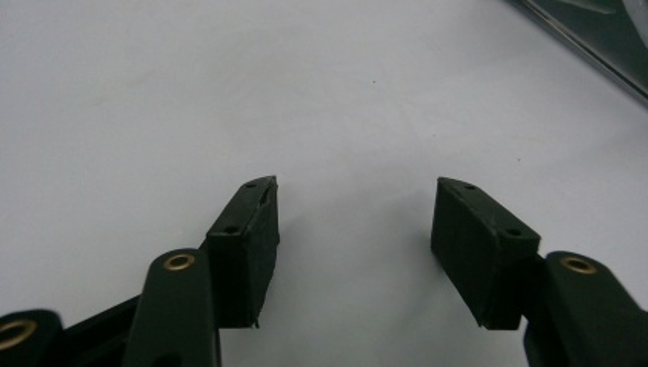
The depth at point column 301, row 219 is 4.4 in.
The depth at point column 286, row 112 is 5.4 in.
The depth at point column 142, row 139 is 5.0 in.
The depth at point column 219, row 234 is 2.6 in.
